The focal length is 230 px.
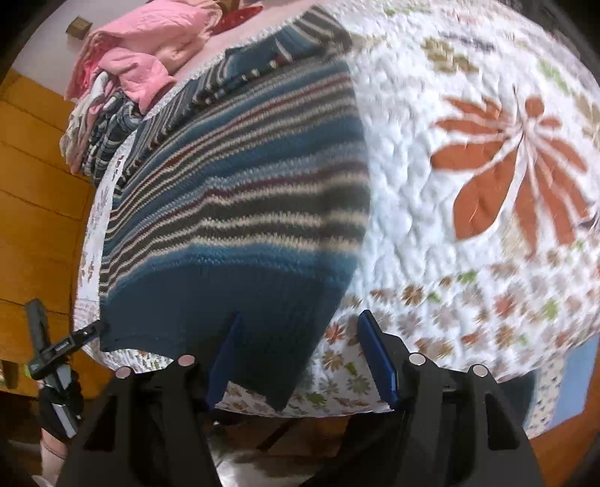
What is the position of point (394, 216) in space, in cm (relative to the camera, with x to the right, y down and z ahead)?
(6.0, -2.4, 13.8)

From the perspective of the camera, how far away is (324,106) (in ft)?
0.588

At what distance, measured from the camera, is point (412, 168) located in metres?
0.139

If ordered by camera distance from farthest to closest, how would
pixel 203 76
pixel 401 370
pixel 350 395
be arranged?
pixel 203 76, pixel 350 395, pixel 401 370

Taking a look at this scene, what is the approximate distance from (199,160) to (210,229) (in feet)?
0.373

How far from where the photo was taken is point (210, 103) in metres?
0.285

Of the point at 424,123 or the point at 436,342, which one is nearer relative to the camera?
the point at 436,342

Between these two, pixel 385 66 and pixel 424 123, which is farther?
pixel 385 66

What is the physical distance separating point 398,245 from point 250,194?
12.8 centimetres

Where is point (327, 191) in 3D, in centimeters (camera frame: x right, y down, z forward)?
(1.8, -4.4, 15.6)

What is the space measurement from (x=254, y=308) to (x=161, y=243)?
16.4 cm

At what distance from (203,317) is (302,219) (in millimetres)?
118

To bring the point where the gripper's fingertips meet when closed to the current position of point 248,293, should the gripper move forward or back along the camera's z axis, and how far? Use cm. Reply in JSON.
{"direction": "forward", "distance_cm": 3.5}

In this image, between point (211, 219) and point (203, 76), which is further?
point (203, 76)

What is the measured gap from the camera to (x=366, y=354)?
0.099 metres

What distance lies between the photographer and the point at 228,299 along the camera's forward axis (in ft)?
0.562

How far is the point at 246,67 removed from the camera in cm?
25.8

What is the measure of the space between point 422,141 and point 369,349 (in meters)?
0.149

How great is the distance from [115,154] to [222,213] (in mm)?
773

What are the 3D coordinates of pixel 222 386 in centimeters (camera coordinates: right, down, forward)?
(-3.1, 5.3, 7.7)

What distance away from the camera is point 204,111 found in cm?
28.8

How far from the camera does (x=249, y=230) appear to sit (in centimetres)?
18.0

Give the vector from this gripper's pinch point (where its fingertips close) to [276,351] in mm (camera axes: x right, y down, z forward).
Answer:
(-18, 29, 16)

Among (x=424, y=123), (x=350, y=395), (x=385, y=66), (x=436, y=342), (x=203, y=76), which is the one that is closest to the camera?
(x=436, y=342)

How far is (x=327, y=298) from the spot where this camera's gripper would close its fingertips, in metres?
0.020

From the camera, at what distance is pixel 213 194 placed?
0.215 metres

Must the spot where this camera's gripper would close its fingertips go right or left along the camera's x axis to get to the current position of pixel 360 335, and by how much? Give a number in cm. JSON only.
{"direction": "right", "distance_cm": 3.0}
